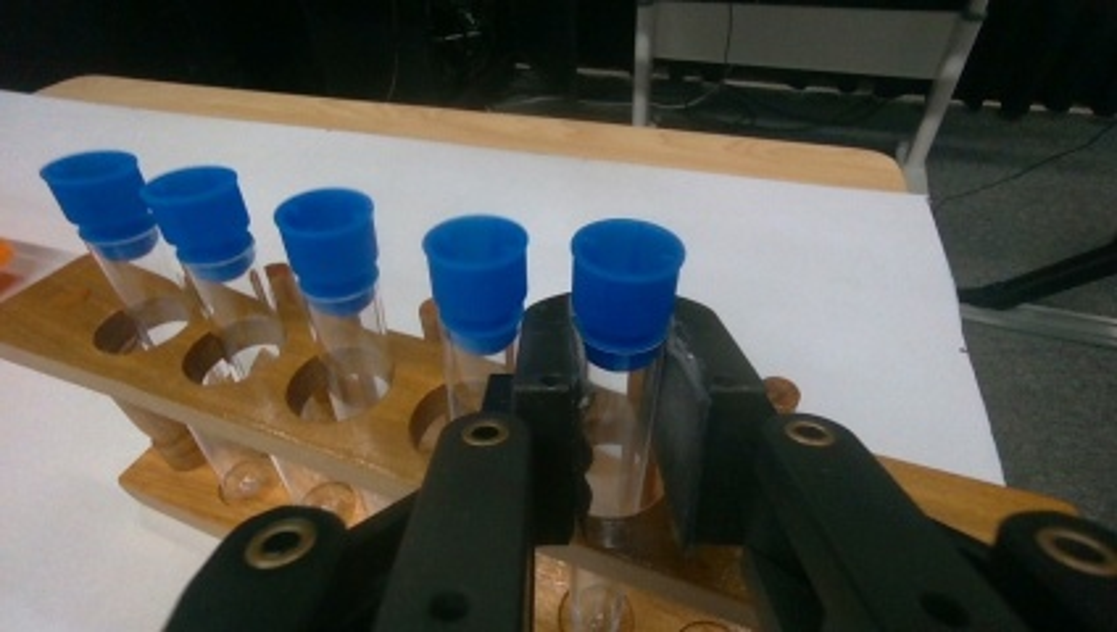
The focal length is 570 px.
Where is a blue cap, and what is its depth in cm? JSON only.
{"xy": [475, 246], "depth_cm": 7.6}
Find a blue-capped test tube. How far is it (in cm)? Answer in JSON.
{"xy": [630, 254], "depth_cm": 7.2}
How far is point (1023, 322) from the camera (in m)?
1.104
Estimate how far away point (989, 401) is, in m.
0.989
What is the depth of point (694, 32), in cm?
154.4
